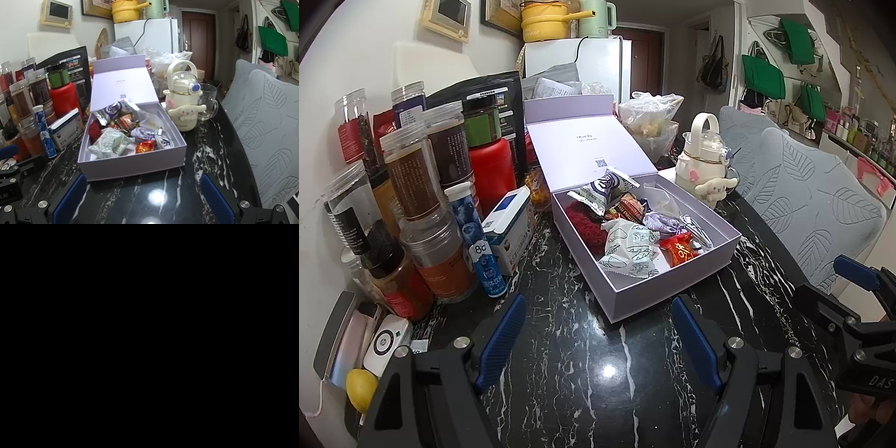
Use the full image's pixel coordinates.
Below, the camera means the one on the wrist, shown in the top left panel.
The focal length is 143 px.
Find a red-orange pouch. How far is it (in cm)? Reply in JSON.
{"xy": [145, 147], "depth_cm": 32.1}
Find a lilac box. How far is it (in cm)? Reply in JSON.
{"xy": [131, 167], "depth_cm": 28.2}
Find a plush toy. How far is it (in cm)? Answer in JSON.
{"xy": [184, 112], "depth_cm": 34.6}
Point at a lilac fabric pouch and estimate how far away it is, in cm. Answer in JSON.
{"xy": [144, 133], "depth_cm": 36.0}
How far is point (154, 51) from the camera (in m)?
0.78
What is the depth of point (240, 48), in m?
1.53
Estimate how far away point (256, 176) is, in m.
0.31
